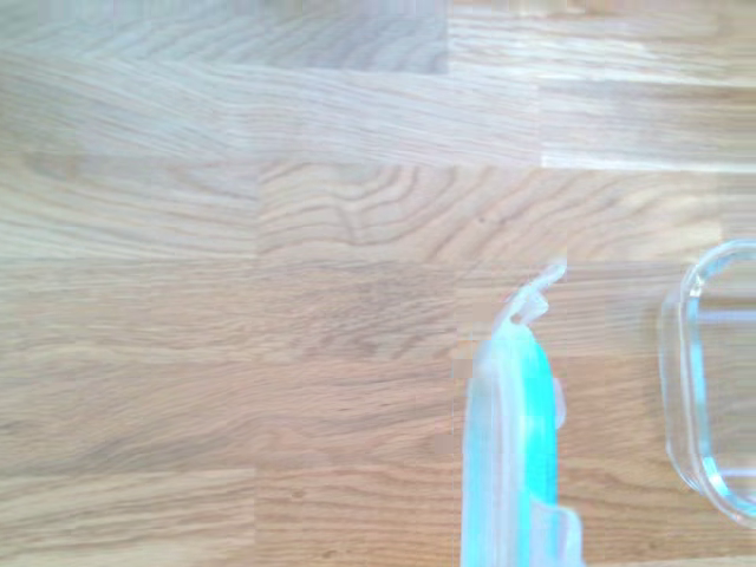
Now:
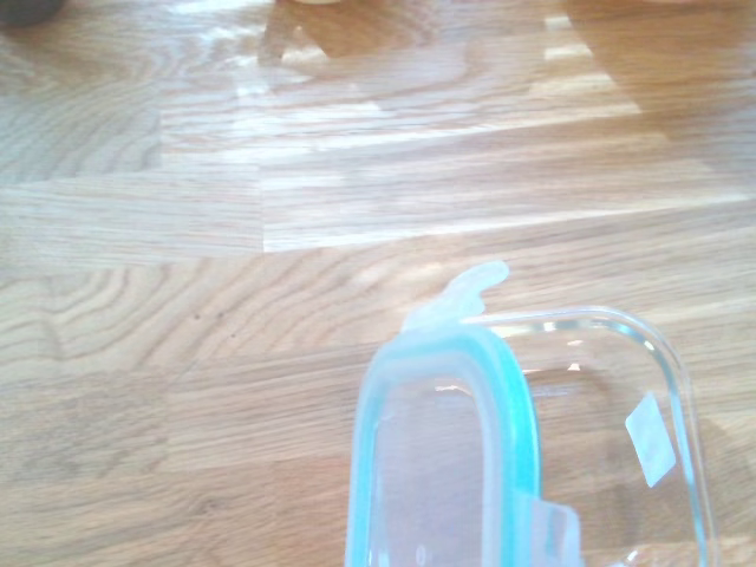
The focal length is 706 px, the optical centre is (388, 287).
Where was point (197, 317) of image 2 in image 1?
[482, 220]
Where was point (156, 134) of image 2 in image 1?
[444, 41]
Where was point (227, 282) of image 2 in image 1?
[509, 191]
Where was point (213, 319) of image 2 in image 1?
[496, 224]
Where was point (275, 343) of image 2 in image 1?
[553, 252]
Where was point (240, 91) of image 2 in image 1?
[522, 12]
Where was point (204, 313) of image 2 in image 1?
[488, 218]
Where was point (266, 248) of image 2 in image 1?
[544, 164]
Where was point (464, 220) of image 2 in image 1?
[717, 162]
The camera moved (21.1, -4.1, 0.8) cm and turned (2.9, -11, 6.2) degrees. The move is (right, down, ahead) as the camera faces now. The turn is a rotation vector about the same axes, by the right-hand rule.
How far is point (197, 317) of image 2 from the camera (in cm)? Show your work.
Same point in image 1: (482, 220)
Lens distortion: small
Without the rotation = (482, 220) rotated by (-2.9, 11, -6.2) degrees = (618, 236)
Shift in x = 618 - 197 = 421 px
Pixels from centre = 618 - 388 = 230 px
Depth = (focal length * move right - pixels from centre * move ahead) / shift = (706 * 21.1 - 230 * 0.8) / 421 = (14896.6 - 184) / 421 = 14712.6 / 421 = 34.9 cm
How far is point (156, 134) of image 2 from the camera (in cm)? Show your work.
Same point in image 1: (444, 41)
Lens distortion: small
Without the rotation = (444, 41) rotated by (-2.9, 11, -6.2) degrees = (556, 62)
Shift in x = 556 - 156 = 400 px
Pixels from centre = 556 - 388 = 168 px
Depth = (focal length * move right - pixels from centre * move ahead) / shift = (706 * 21.1 - 168 * 0.8) / 400 = (14896.6 - 134.4) / 400 = 14762.2 / 400 = 36.9 cm
